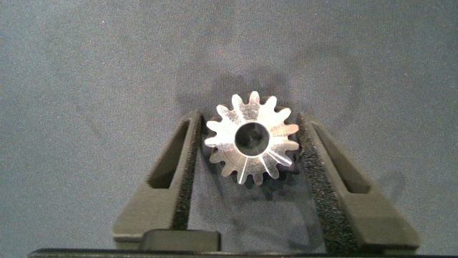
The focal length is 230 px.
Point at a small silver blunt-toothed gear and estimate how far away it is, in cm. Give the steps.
Position in the image: (239, 149)
Edge pixels: (250, 174), (254, 91)
Apparent size = sqrt((254 - 250)^2 + (174 - 91)^2) = 83 px
Real size ≈ 3.6 cm
Depth = focal length * real size / apparent size = 230 * 3.6 / 83 = 10.0 cm
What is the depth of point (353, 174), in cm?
8.5
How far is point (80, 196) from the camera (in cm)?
13.4
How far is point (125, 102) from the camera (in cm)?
12.7
